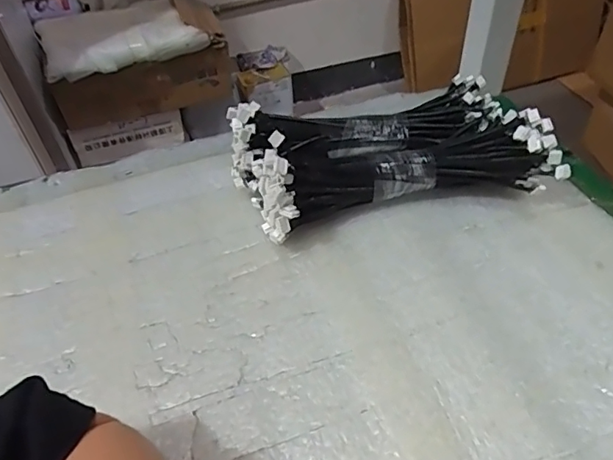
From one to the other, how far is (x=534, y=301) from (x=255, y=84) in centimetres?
148.7

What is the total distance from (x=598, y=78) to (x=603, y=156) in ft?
0.842

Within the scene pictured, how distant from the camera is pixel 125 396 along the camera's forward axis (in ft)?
1.170

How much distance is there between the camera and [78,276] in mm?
438

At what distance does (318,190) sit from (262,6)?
5.010ft

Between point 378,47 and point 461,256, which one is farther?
point 378,47

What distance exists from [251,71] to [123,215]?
1385 mm

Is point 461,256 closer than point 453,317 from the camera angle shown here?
No

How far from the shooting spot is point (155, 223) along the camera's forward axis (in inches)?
18.81

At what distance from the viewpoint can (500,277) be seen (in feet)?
1.367

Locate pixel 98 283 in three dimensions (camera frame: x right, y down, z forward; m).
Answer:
(-0.178, 0.046, 0.434)

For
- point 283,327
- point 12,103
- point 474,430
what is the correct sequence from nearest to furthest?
1. point 474,430
2. point 283,327
3. point 12,103

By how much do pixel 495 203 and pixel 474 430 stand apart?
0.226 meters

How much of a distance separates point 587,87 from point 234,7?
1346 mm

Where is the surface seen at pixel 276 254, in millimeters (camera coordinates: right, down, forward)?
(-26, 22, 445)

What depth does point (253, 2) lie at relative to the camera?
1.712 metres

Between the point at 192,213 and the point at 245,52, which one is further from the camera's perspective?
the point at 245,52

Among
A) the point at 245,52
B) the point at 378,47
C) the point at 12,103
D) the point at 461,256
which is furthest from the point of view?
the point at 378,47

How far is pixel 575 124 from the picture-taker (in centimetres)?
198.5

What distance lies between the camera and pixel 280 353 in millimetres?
372

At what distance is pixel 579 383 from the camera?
13.64 inches

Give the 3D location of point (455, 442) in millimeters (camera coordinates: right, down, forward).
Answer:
(95, 135, 323)

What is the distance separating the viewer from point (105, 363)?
0.375 metres
